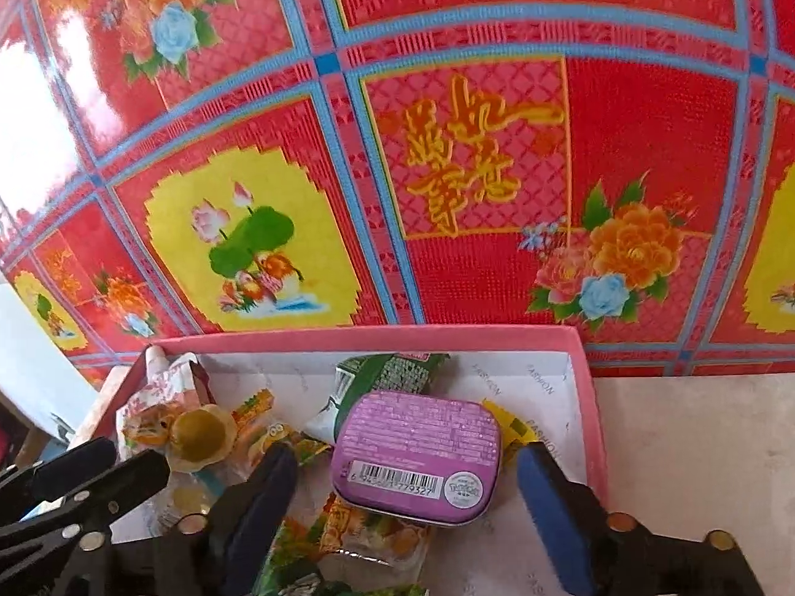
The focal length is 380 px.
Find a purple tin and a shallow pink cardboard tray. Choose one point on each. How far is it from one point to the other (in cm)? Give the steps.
Purple tin: at (420, 458), depth ≈ 12.4 cm
Shallow pink cardboard tray: at (488, 571), depth ≈ 12.4 cm
Difference in the image plane ≈ 5.5 cm
Depth difference = 12.4 - 12.4 = 0.0 cm
Total distance = √(difference in the image plane² + depth difference²) = √(5.5² + 0.0²) = 5.5 cm
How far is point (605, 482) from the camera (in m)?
0.109
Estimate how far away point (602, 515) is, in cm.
7.3
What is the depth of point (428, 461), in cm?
12.4
